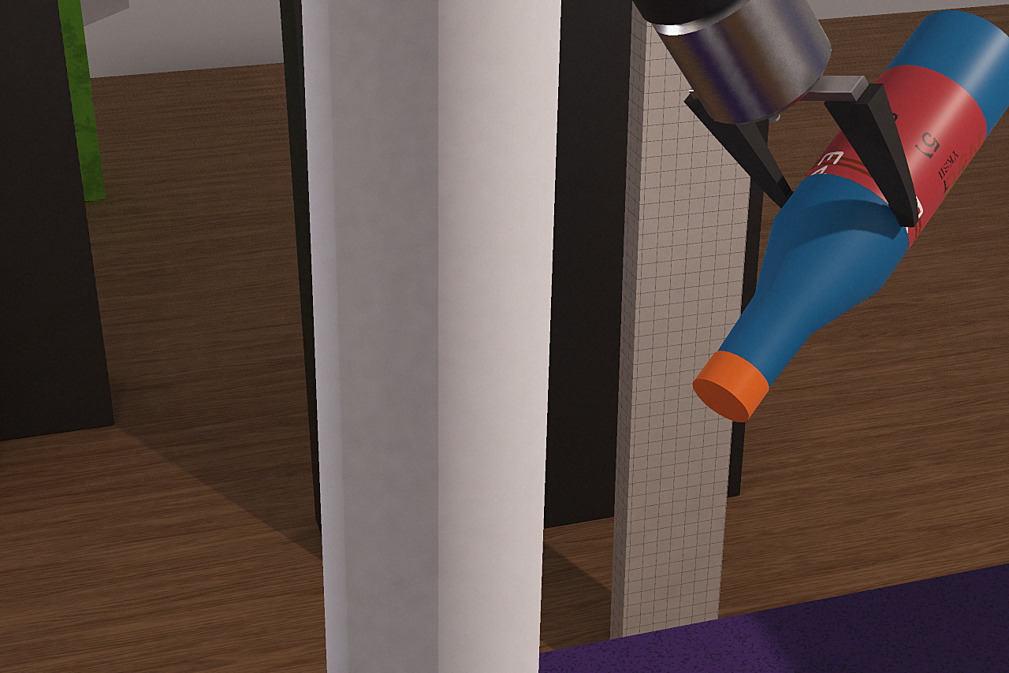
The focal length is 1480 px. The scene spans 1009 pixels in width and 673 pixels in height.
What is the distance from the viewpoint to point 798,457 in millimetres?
2625

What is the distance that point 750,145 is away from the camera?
0.706 m

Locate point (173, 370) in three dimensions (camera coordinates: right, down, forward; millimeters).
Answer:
(-655, 68, 2933)

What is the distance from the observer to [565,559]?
7.692 feet

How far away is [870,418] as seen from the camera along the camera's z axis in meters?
2.753

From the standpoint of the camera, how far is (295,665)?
83.02 inches

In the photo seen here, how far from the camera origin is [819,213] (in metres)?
0.679

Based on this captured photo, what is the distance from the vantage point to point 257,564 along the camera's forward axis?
7.655 feet

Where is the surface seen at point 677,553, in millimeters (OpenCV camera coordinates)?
(230, 289, 1972)

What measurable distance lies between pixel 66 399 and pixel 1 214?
37.1cm

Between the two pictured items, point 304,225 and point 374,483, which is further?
point 304,225

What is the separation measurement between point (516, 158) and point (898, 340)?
277.5 centimetres

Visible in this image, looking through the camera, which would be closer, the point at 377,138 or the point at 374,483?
the point at 377,138

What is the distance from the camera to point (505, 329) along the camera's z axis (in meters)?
0.408

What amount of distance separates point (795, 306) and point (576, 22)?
145.3cm

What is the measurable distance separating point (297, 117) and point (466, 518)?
1.680 metres

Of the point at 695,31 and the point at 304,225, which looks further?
the point at 304,225
